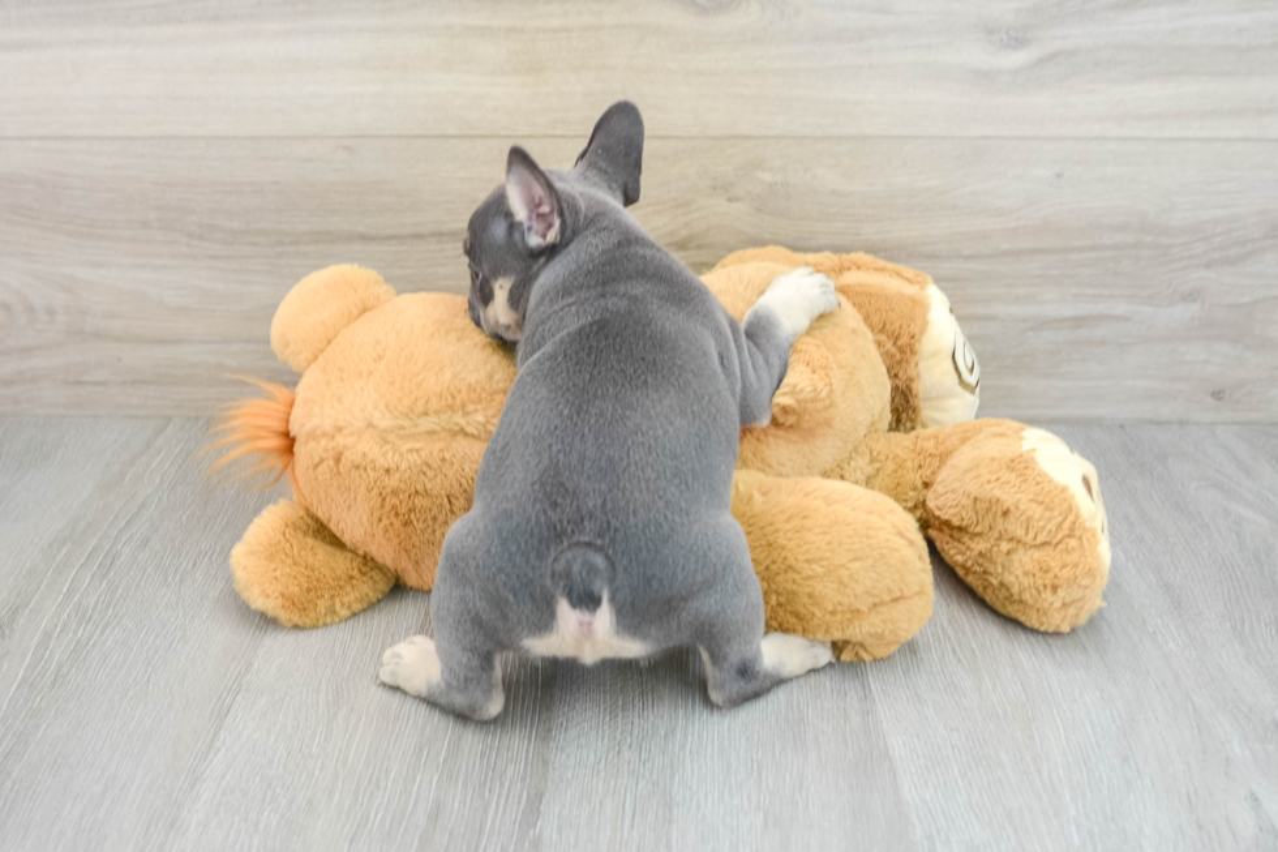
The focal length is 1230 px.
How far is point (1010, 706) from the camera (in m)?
0.634
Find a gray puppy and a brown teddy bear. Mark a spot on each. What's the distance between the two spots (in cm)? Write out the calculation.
Gray puppy: pixel (608, 446), depth ≈ 56.7 cm
Brown teddy bear: pixel (790, 476), depth ≈ 69.5 cm
Gap in the image plane ≈ 10.2 cm
Depth gap = 69.5 - 56.7 = 12.8 cm
Distance = √(gap in the image plane² + depth gap²) = √(10.2² + 12.8²) = 16.4 cm
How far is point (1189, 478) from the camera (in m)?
0.823
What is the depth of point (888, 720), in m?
0.627
